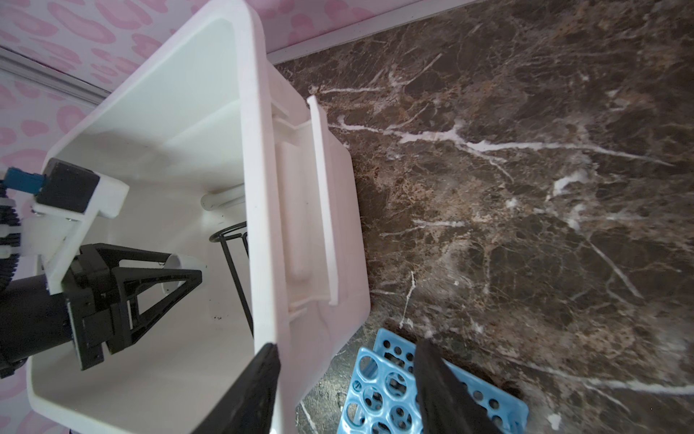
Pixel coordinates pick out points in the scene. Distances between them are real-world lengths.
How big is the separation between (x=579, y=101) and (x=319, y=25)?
304mm

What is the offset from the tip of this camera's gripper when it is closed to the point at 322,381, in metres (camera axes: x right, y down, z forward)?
(-0.025, 0.124, 0.183)

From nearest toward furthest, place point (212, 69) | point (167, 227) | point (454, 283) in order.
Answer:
1. point (212, 69)
2. point (454, 283)
3. point (167, 227)

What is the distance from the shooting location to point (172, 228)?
35.8 centimetres

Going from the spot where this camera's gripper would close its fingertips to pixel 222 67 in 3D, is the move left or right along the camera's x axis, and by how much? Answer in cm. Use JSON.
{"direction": "left", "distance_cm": 8.4}

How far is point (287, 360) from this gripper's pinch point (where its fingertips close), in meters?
0.033

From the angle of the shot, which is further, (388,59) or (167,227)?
(167,227)

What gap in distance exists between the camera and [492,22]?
0.228 meters

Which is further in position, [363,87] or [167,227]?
[167,227]

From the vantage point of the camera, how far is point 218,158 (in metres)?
0.284

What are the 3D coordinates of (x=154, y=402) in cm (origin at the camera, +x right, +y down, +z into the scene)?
(-14.6, 13.2, 18.5)

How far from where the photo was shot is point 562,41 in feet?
0.665

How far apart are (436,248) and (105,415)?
28.9cm

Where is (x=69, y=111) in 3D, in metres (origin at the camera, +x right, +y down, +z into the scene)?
(-0.613, -0.223, 0.541)

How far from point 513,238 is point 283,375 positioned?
0.672 feet

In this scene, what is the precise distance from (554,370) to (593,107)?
196mm

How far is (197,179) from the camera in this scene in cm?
33.3

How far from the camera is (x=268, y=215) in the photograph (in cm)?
11.5

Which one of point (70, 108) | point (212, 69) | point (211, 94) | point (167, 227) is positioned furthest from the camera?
point (70, 108)

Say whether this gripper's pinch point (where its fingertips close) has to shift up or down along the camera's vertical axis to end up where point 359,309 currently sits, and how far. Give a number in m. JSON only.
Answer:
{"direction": "down", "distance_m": 0.028}

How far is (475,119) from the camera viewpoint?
0.749 ft

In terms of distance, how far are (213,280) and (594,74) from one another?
48.4cm

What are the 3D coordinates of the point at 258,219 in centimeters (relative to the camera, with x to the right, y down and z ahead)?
(-4.1, 0.1, 11.5)

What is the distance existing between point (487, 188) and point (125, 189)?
320mm

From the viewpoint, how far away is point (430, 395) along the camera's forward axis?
0.237 feet

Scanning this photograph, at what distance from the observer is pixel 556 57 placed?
204 mm
